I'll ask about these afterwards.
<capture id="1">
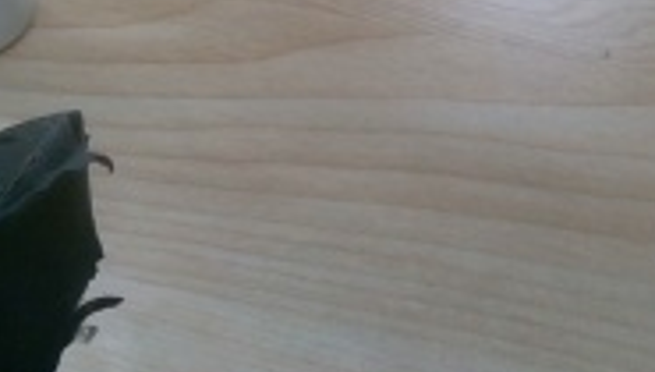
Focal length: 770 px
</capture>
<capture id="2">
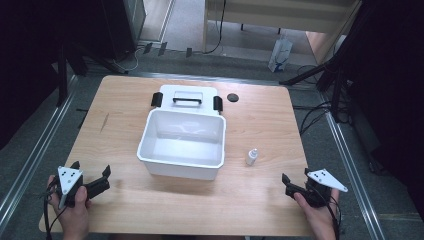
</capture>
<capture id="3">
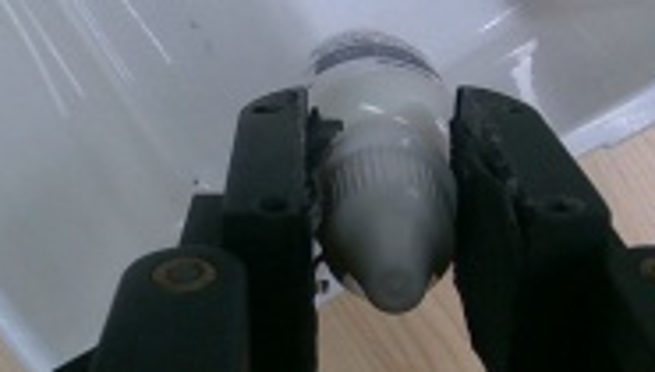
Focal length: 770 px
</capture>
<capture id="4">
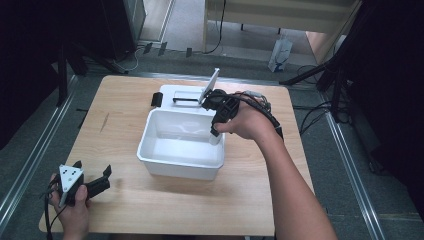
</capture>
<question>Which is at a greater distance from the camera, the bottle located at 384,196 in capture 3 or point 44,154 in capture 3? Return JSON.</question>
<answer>{"result": "point 44,154 in capture 3"}</answer>
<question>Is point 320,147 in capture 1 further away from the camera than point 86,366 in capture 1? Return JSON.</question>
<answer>{"result": true}</answer>
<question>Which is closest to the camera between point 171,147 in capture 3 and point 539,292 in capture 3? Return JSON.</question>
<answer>{"result": "point 539,292 in capture 3"}</answer>
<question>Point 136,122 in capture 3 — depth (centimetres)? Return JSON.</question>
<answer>{"result_cm": 27.4}</answer>
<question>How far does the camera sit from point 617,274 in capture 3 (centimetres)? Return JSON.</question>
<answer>{"result_cm": 7.3}</answer>
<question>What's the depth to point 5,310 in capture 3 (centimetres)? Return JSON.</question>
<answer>{"result_cm": 16.2}</answer>
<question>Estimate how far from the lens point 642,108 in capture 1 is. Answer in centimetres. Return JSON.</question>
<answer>{"result_cm": 18.5}</answer>
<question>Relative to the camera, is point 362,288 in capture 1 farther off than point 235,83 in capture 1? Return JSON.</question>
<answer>{"result": false}</answer>
